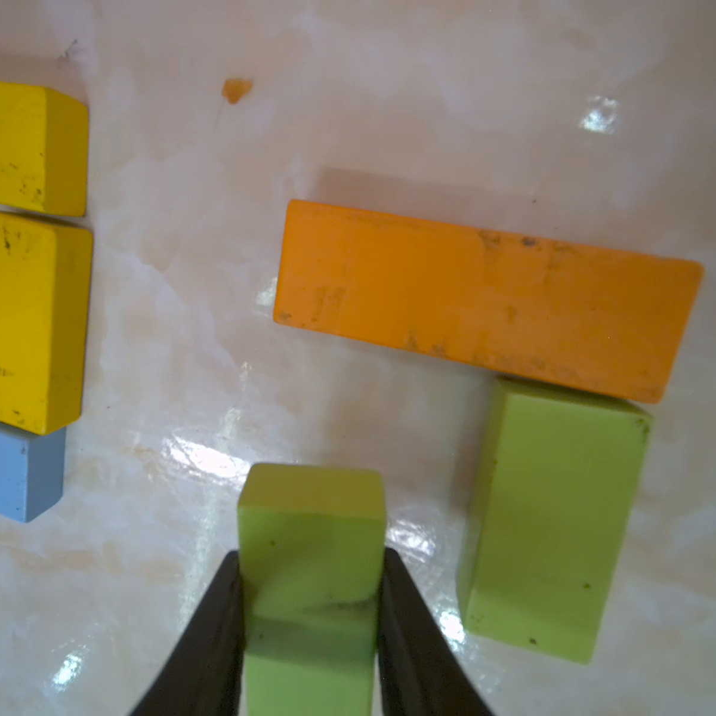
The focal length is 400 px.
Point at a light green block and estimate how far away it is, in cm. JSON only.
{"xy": [554, 520], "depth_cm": 9.4}
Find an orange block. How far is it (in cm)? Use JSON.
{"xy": [485, 296], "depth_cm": 9.0}
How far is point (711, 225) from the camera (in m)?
0.09
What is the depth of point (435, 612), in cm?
12.2
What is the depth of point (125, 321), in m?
0.13
